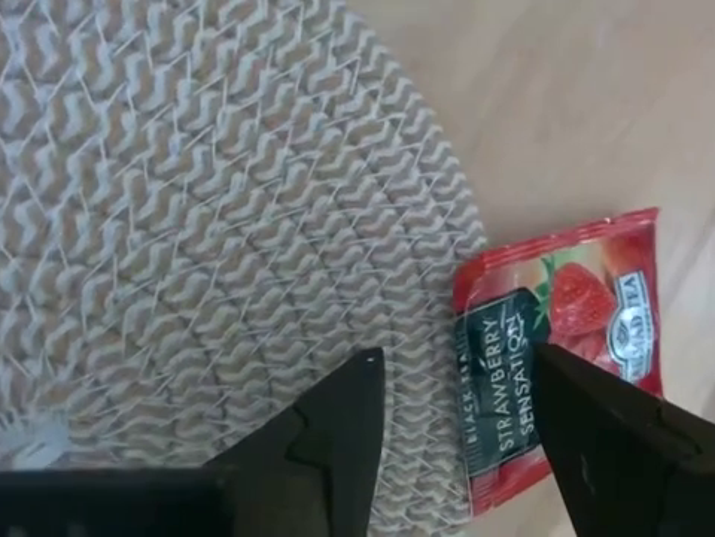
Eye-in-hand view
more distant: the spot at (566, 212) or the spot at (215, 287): spot at (566, 212)
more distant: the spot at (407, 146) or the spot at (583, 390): spot at (407, 146)
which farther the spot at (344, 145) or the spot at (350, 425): spot at (344, 145)
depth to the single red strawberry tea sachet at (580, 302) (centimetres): 12
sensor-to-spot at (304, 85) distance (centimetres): 10
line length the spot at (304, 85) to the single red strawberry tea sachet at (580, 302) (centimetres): 9
